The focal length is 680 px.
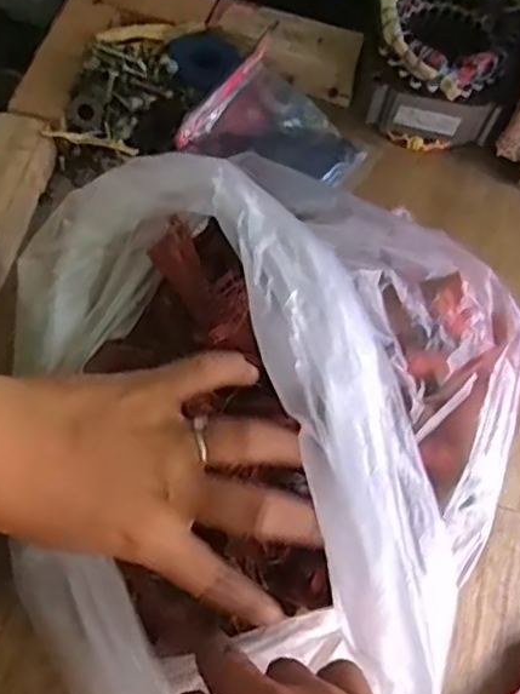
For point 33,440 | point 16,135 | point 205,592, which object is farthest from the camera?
point 16,135

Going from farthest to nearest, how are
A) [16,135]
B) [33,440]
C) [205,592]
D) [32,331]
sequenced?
[16,135] → [32,331] → [205,592] → [33,440]

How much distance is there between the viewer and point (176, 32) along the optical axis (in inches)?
20.23

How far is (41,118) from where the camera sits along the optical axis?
0.48m

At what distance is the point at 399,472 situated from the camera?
26.9cm

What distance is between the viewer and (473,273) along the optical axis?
1.118ft

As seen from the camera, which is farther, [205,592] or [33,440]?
[205,592]

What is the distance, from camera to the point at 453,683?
1.193 ft

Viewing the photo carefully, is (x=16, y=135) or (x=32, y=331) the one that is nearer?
(x=32, y=331)

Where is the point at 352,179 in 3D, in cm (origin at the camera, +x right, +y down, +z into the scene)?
(6.7, -12.1, 50.3)

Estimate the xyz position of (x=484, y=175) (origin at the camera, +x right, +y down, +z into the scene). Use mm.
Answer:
(169, -130, 522)

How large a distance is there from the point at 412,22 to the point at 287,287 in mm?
342

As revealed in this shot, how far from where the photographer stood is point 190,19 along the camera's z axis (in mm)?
518

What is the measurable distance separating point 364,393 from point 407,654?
10.2 centimetres

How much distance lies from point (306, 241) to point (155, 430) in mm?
100

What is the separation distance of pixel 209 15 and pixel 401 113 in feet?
0.55

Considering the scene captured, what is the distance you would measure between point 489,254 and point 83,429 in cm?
33.6

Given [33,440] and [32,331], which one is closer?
[33,440]

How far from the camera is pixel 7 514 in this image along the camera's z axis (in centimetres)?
25.9

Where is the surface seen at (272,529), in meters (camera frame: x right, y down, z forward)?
(0.005, 0.074, 0.273)

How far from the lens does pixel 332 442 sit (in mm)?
263

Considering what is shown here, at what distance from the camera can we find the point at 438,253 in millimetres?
332

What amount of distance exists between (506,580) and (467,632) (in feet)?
0.13
